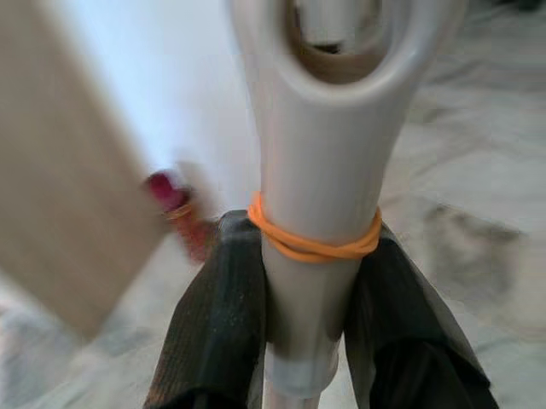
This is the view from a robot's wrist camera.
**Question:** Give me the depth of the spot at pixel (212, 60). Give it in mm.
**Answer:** 755 mm.

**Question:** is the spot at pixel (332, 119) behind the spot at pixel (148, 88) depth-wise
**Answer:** No.

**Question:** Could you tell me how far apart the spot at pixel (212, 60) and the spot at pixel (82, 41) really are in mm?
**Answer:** 353 mm.

